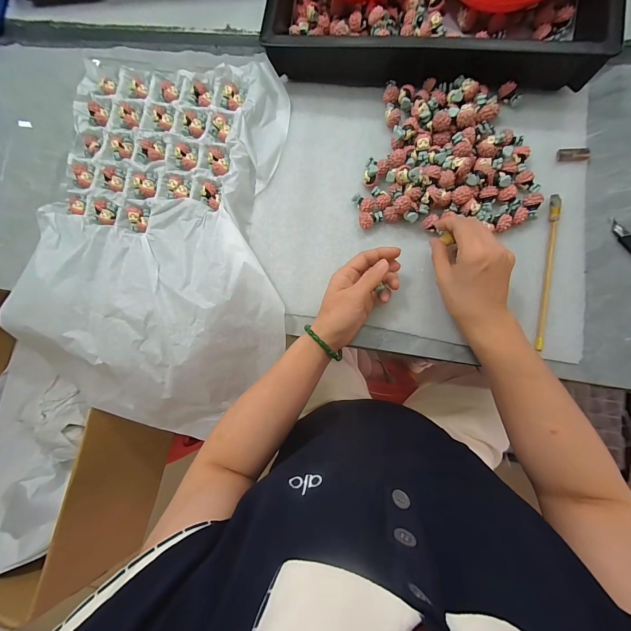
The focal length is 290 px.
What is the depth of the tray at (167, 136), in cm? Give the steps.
Opposite edges: (71, 150), (236, 150)
True size across the line of sight ≈ 22.9 cm
Size in pixels = 236 - 71 = 165 px
Depth = focal length * true size / size in pixels = 290 * 22.9 / 165 = 40.2 cm
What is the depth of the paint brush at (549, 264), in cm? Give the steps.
Opposite edges: (556, 194), (540, 352)
True size across the line of sight ≈ 18.3 cm
Size in pixels = sqrt((556 - 540)^2 + (352 - 194)^2) = 159 px
Depth = focal length * true size / size in pixels = 290 * 18.3 / 159 = 33.4 cm
